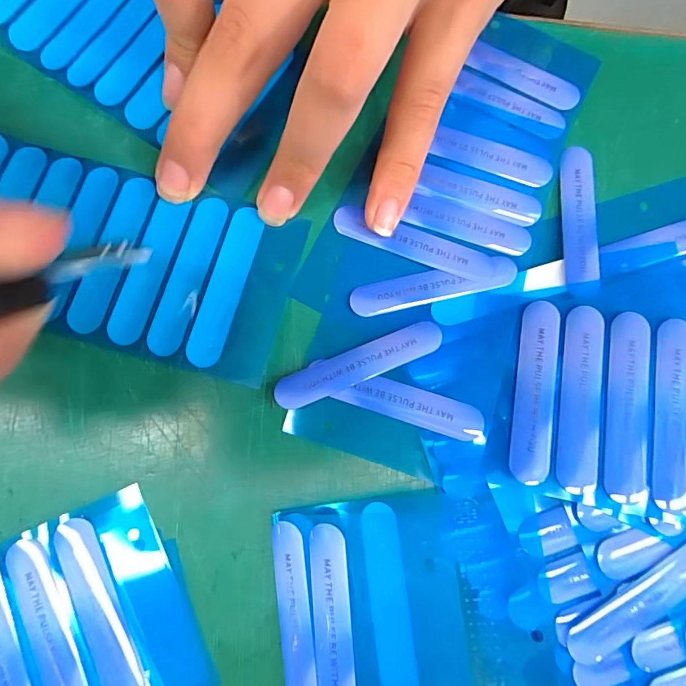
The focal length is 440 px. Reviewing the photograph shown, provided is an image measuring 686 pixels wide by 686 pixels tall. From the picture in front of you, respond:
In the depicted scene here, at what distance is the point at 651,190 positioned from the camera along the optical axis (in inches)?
5.64

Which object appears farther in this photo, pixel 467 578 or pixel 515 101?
pixel 515 101

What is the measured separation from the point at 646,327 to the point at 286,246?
0.107 metres

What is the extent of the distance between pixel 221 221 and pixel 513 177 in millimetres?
93

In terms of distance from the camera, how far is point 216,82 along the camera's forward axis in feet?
0.382

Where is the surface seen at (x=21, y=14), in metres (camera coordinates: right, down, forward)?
(-0.105, -0.108, 0.144)

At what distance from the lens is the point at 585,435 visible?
0.118 metres

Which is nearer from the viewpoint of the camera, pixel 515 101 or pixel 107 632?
pixel 107 632

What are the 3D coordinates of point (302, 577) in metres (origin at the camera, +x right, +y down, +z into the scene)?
(-0.011, 0.062, 0.116)

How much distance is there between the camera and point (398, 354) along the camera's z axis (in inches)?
5.08

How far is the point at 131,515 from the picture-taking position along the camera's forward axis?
0.125 m

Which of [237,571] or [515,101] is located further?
[515,101]

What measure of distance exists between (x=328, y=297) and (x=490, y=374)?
0.175 feet

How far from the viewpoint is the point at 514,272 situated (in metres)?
0.135

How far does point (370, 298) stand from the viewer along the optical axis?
0.134 m

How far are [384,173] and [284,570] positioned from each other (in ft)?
0.379

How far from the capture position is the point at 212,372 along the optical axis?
5.20 inches

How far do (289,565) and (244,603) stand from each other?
2.0 cm

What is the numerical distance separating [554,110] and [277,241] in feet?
0.331

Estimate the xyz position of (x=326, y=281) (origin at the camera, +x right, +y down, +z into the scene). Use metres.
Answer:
(-0.005, -0.019, 0.137)

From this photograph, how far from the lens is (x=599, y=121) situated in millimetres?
146
